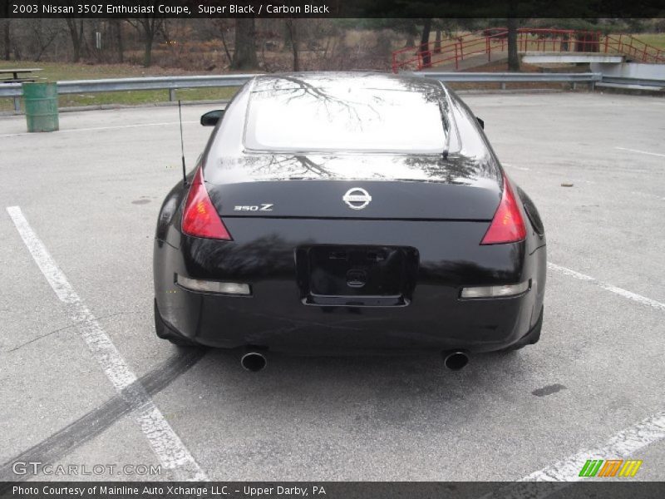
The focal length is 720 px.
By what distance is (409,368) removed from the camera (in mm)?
3840

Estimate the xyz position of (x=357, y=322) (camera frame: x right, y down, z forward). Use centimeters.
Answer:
(10, 31, 308)

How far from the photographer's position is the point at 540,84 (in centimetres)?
2752

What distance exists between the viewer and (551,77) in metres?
24.2

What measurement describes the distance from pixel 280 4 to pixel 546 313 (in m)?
32.3

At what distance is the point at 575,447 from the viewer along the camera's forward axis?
10.2 feet

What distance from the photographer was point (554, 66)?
33.7 meters

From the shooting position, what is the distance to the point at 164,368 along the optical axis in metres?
3.81

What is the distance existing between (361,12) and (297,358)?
36547mm

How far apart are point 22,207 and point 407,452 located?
5719 millimetres

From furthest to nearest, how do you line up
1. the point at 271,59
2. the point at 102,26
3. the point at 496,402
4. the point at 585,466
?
the point at 102,26, the point at 271,59, the point at 496,402, the point at 585,466

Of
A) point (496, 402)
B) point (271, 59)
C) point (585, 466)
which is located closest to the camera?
point (585, 466)

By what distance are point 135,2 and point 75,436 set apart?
43.5 m

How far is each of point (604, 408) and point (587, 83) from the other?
24959mm

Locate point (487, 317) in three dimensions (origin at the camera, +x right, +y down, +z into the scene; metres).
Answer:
(0.68, 0.30, 3.15)

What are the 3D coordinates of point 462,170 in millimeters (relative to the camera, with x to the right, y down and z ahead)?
(613, -374, 3398)

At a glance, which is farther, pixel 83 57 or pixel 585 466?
pixel 83 57

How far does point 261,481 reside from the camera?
2822mm

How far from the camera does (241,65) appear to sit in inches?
1320

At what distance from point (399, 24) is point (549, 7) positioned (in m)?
7.66

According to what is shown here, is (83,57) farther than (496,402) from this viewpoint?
Yes

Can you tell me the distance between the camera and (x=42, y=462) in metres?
2.91

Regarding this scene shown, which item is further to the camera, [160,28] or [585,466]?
[160,28]
